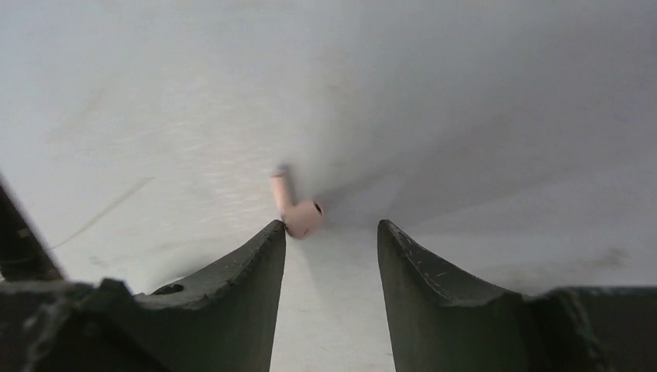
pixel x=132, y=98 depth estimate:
138 mm.
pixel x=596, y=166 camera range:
133 mm.
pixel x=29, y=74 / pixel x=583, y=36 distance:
216 mm.
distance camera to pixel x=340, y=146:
138 mm.
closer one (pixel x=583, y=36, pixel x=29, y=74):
Pixel x=583, y=36.
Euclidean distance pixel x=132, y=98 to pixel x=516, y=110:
154 mm.
